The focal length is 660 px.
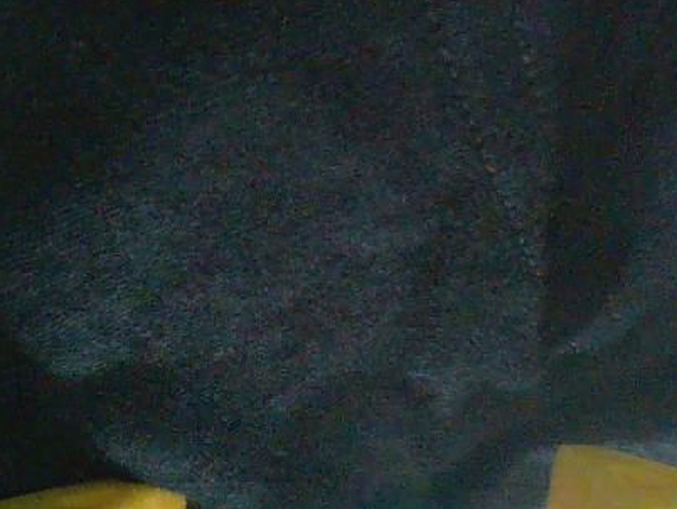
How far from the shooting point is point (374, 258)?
0.239 feet

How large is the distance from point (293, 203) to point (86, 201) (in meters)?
0.020

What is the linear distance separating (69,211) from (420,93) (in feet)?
0.114

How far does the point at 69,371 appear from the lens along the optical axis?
0.236ft

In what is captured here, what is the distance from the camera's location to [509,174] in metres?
0.069

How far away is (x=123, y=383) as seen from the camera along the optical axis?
74 mm

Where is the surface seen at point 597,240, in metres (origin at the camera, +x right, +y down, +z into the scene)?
(0.030, -0.002, 0.077)

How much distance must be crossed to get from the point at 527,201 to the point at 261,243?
2.9 cm

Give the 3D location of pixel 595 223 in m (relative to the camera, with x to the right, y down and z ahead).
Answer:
(0.030, -0.004, 0.075)

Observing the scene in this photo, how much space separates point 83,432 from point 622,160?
0.225 feet

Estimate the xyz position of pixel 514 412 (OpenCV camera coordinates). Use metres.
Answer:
(0.025, 0.022, 0.094)

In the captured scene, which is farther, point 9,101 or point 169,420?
point 169,420

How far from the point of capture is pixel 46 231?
6.3 cm

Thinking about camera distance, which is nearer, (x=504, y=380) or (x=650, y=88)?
(x=650, y=88)

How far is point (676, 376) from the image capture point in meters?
0.099

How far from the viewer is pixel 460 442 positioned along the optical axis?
97 millimetres

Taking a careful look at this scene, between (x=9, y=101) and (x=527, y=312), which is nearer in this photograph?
(x=9, y=101)

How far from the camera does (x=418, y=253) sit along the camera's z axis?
0.074 m

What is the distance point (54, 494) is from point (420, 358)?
0.152ft

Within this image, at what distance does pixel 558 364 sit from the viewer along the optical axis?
0.291 feet
